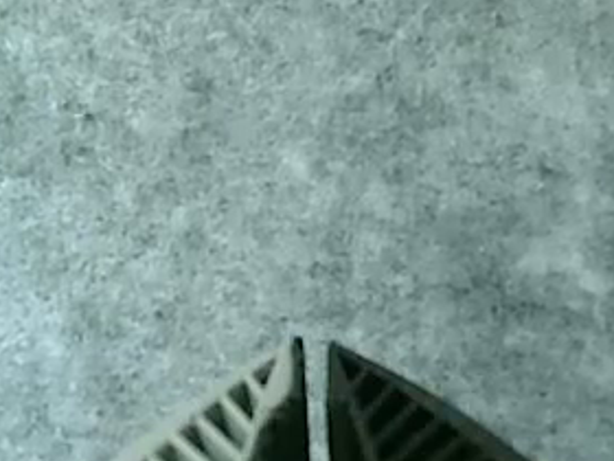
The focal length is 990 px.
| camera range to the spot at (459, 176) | 6.4 inches. |
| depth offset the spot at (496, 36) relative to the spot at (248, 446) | 2.1 inches. |
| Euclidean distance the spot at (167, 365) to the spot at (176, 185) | 1.2 inches. |
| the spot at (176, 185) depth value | 7.0 inches. |
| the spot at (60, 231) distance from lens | 7.2 inches. |
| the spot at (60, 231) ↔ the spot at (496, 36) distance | 3.3 inches. |
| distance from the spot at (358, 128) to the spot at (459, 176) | 0.8 inches. |
